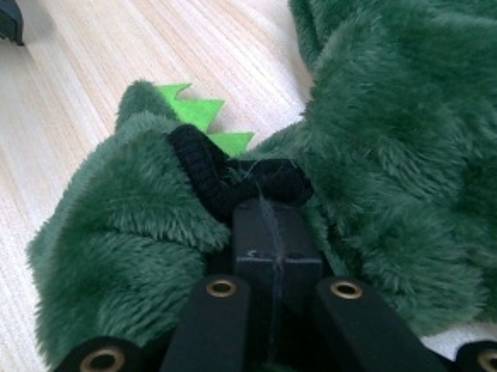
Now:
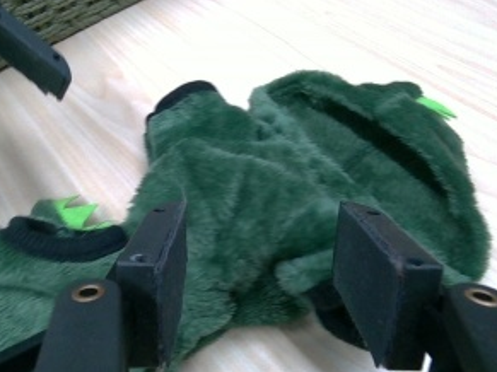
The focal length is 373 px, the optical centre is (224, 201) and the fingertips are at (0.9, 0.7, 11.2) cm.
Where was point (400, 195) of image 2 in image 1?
out of view
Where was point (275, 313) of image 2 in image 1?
out of view
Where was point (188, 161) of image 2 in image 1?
[399, 35]
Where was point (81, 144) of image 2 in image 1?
[182, 11]
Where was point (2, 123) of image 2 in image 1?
out of view
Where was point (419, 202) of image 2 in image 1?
out of view
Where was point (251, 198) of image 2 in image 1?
out of view
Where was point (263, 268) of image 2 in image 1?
out of view
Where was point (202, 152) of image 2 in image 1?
[430, 19]
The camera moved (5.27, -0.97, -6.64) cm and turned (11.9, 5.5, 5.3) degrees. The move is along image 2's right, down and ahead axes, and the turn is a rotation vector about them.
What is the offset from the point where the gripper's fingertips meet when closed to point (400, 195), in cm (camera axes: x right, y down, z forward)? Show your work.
Same point in image 1: out of view, so can't triangulate
Estimated depth ≈ 19.2 cm
Right of the camera = (x − centre x) × depth / focal length = (400 − 224) × 19.2 / 373 = 9.1 cm
Down from the camera = (y − centre y) × depth / focal length = (195 − 201) × 19.2 / 373 = -0.3 cm
From the fingertips = (right, down, depth) − fingertips = (9.1, -0.3, 19.2) − (0.9, 0.7, 11.2) = (8.2, -1.0, 8.0) cm
Between the fingers? no
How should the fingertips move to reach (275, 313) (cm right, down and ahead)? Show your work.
Same point in image 1: out of view, so can't triangulate
Estimated depth ≈ 16.0 cm
Right of the camera = (x − centre x) × depth / focal length = (275 − 224) × 16.0 / 373 = 2.2 cm
Down from the camera = (y − centre y) × depth / focal length = (313 − 201) × 16.0 / 373 = 4.8 cm
From the fingertips = (right, down, depth) − fingertips = (2.2, 4.8, 16.0) − (0.9, 0.7, 11.2) = (1.3, 4.1, 4.8) cm
Between the fingers? no
